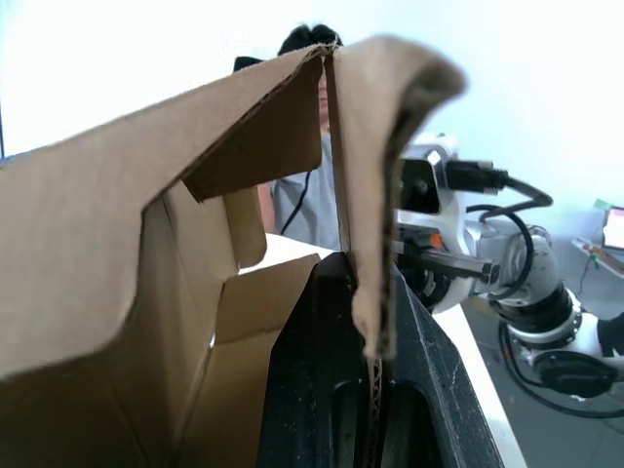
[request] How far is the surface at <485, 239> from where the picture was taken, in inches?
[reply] 11.2 inches
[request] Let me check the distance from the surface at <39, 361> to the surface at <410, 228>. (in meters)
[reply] 0.190 meters
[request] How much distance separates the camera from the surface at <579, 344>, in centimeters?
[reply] 33.0 centimeters
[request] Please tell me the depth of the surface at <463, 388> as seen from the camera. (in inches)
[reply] 2.4 inches
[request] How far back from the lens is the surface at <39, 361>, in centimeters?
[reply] 6.7 centimeters
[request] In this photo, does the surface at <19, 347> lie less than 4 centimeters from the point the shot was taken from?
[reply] no
